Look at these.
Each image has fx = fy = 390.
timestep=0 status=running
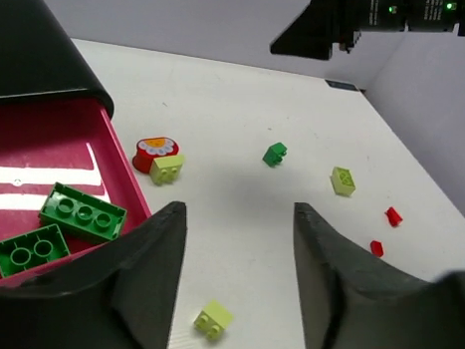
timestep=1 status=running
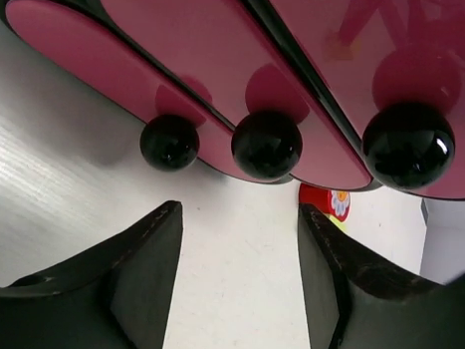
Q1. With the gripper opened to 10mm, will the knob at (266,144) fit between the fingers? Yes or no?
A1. no

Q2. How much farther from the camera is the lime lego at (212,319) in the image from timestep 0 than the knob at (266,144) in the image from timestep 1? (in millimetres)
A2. 254mm

